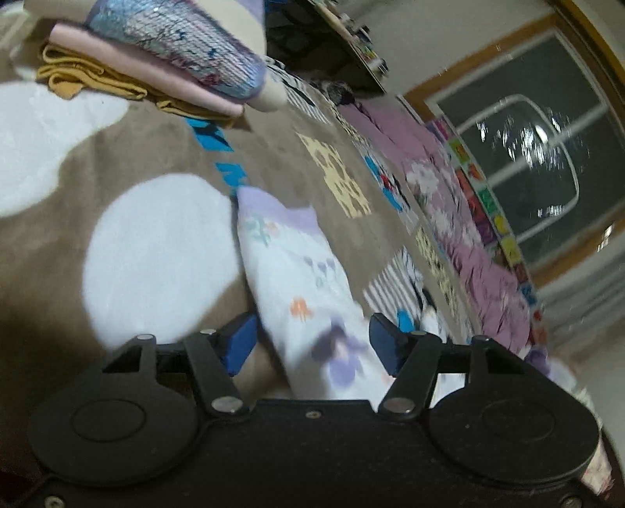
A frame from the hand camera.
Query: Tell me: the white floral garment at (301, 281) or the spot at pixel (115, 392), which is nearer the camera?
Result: The spot at pixel (115, 392)
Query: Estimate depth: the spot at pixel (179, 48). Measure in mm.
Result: 136 mm
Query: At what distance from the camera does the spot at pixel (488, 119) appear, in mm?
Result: 1475 mm
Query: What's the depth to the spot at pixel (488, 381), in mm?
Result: 62 mm
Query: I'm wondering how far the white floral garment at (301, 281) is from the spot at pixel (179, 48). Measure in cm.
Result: 17.1 cm
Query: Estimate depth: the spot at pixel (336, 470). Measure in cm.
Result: 4.3 cm
